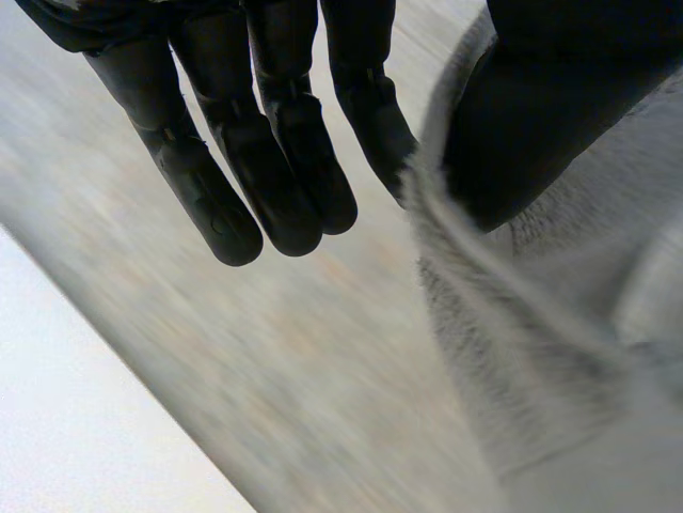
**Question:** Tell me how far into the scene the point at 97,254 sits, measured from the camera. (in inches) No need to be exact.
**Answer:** 21

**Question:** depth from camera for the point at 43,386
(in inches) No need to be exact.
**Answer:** 19

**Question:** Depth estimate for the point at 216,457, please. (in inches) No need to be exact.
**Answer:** 20

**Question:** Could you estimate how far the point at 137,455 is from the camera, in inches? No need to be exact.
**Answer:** 19

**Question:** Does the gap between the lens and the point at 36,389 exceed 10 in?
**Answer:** yes

